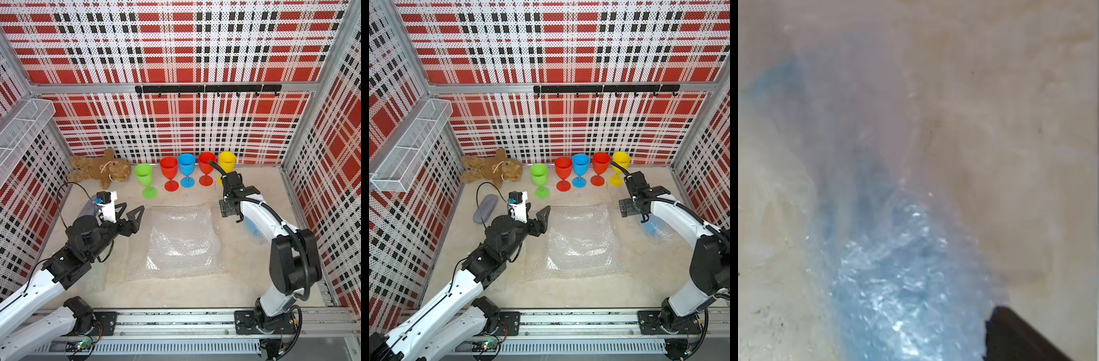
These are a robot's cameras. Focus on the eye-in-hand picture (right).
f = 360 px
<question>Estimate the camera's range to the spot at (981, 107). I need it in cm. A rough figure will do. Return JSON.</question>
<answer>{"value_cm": 29}</answer>
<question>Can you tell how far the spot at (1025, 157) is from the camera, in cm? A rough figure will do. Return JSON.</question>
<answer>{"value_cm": 31}</answer>
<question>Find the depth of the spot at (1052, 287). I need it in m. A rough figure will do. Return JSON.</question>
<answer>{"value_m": 0.34}</answer>
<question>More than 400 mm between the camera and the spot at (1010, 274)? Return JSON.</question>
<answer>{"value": false}</answer>
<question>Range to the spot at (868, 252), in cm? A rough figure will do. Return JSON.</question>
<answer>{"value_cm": 24}</answer>
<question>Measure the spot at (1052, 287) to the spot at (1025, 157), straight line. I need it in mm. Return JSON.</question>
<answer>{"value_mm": 100}</answer>
